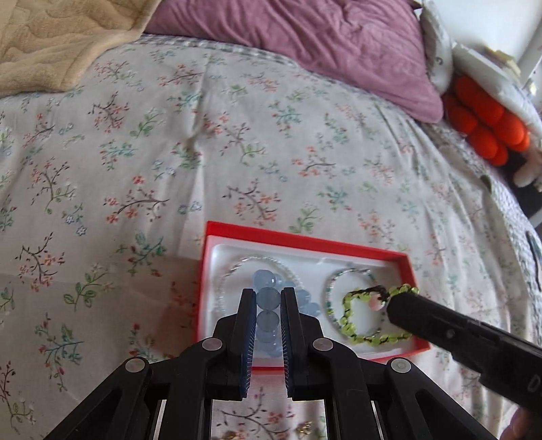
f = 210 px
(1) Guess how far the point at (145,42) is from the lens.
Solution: 31.7 cm.
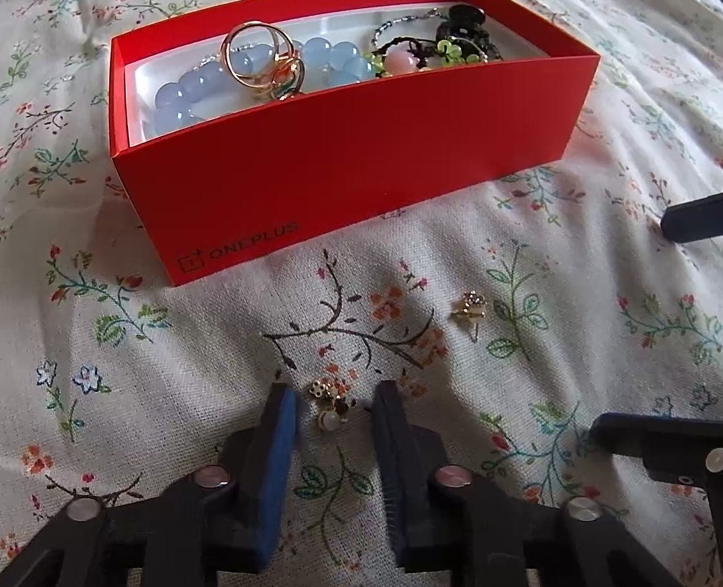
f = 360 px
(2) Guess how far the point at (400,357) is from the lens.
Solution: 12.7 cm.
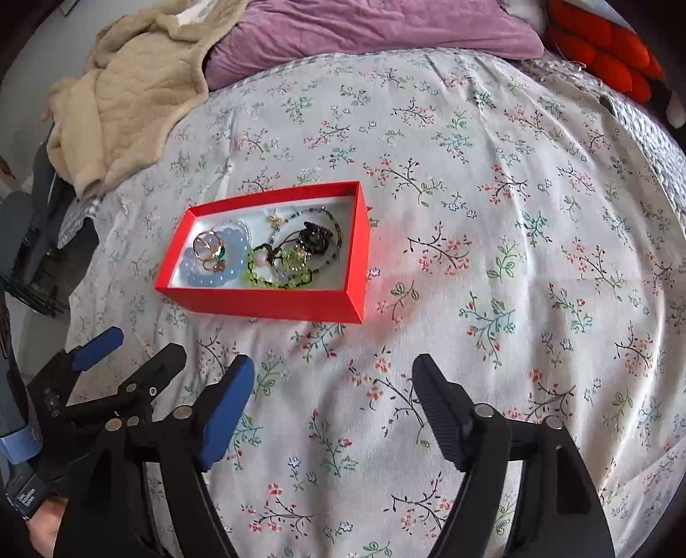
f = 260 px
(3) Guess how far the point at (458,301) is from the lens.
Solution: 18.0 cm.
